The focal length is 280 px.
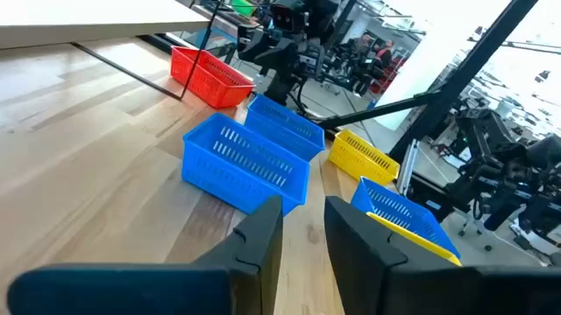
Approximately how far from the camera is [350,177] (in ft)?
2.060

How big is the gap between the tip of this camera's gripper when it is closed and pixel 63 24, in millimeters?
191

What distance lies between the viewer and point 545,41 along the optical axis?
3.309 meters

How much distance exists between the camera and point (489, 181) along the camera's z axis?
761mm

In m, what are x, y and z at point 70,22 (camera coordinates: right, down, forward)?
(-0.137, -0.089, 0.181)

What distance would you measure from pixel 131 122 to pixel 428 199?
80.3 centimetres

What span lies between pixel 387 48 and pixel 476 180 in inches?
133.96

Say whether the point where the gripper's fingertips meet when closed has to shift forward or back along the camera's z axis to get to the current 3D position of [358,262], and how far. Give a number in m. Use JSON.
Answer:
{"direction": "back", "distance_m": 0.036}

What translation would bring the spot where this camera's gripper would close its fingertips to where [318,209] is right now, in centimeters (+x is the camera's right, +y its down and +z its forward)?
(4.7, 5.8, 33.7)

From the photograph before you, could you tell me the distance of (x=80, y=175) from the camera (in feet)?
0.900

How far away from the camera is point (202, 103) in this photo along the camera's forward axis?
21.63 inches

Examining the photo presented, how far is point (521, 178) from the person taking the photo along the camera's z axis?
69.2 centimetres

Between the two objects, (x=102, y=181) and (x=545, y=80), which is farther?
(x=545, y=80)

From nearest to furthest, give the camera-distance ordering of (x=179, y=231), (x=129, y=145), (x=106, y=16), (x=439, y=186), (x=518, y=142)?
(x=106, y=16) → (x=179, y=231) → (x=129, y=145) → (x=518, y=142) → (x=439, y=186)

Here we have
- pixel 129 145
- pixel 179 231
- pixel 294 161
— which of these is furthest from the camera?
pixel 294 161

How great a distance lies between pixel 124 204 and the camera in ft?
0.899

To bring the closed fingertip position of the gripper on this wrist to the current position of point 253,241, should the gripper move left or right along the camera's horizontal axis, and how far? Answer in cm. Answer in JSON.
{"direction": "left", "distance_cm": 1.7}

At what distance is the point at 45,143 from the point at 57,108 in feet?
0.243

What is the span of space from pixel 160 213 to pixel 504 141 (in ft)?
2.805

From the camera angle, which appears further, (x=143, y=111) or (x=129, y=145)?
(x=143, y=111)

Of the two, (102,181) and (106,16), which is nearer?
(106,16)

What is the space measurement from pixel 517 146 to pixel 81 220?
0.902m

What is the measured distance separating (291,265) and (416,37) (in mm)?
4096

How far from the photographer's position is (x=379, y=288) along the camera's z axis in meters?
0.062

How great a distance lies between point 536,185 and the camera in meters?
0.673

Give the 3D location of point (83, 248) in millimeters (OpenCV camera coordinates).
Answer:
(-156, 69, 221)

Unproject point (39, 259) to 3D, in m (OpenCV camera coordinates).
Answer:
(-0.173, 0.071, 0.200)
